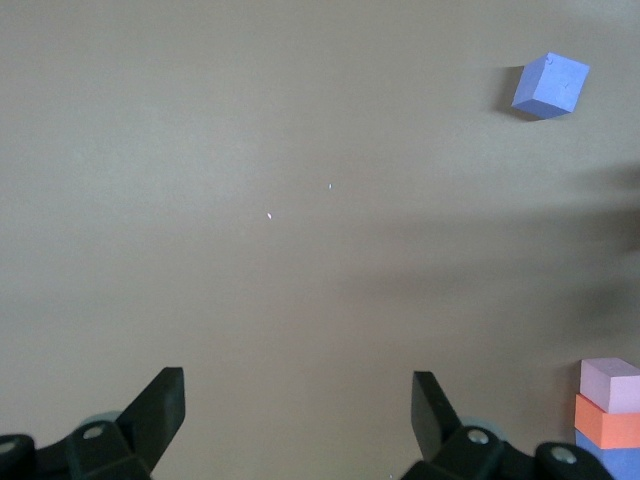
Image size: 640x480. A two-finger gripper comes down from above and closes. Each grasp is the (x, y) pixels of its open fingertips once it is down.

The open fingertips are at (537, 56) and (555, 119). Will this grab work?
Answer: Yes

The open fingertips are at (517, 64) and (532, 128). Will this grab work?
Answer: No

